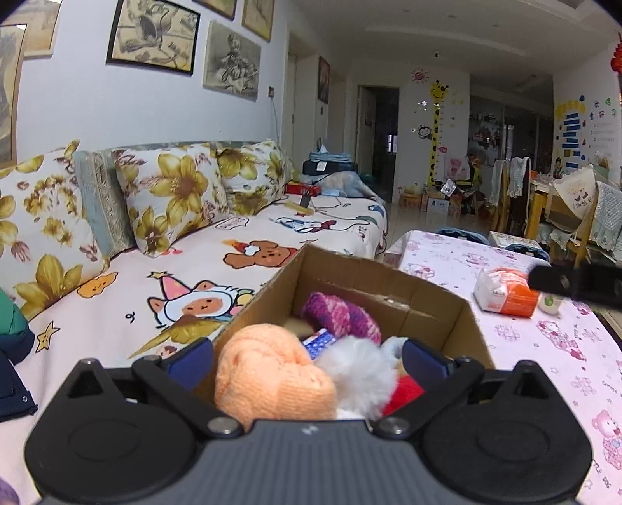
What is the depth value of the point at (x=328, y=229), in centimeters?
111.2cm
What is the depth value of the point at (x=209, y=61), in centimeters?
109.6cm
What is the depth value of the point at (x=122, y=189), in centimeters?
74.0cm
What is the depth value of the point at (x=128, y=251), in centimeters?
75.4cm
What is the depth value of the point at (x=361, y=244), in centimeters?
108.9cm
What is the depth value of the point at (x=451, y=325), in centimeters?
28.5cm
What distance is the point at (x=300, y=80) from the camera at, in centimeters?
237.7cm
